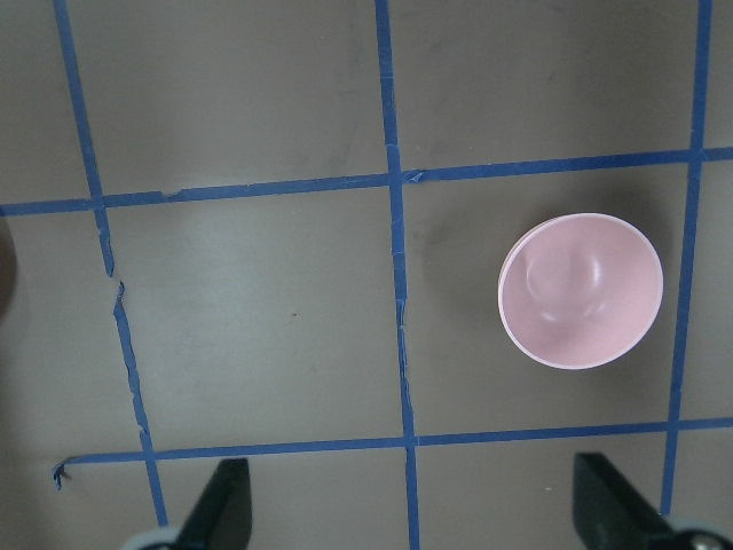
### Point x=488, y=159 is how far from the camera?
42.0 cm

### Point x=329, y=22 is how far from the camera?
39.6 cm

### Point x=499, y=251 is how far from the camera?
44.0 cm

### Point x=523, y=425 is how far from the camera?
48.0 cm

